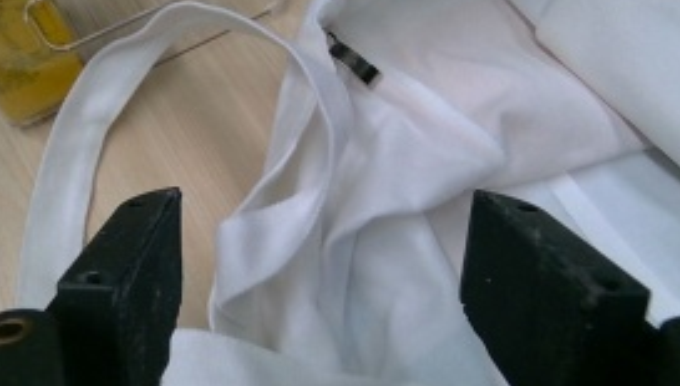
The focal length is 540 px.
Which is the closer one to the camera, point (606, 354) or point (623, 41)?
point (606, 354)

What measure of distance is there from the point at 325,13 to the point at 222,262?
10.0 centimetres

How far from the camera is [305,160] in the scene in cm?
19.1

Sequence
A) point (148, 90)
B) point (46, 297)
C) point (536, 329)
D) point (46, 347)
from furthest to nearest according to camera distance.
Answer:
point (148, 90) > point (46, 297) > point (536, 329) > point (46, 347)

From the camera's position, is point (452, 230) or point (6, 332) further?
point (452, 230)

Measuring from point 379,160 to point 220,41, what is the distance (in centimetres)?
10.9

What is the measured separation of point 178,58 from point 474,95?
0.137 meters

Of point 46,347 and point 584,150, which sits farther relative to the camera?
point 584,150

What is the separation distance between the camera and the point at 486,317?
96 mm

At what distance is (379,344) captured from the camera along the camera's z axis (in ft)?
0.666

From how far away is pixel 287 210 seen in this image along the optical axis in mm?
181

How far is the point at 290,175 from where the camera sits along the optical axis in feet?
0.627

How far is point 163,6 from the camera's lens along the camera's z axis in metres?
0.268

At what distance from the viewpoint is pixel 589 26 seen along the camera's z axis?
0.781ft

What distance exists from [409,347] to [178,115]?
0.142 metres

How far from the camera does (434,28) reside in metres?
0.249

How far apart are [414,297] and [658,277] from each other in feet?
0.334

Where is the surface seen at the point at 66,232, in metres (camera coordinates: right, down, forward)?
(-0.113, 0.017, 0.211)

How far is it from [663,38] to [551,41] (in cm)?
4.0

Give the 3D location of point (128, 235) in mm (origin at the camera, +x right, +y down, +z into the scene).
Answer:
(-32, 6, 78)

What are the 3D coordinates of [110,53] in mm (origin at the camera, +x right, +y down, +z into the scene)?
(-98, -60, 221)

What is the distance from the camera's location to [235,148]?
0.239 metres

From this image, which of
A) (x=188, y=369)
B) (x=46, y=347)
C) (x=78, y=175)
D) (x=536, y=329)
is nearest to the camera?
(x=46, y=347)
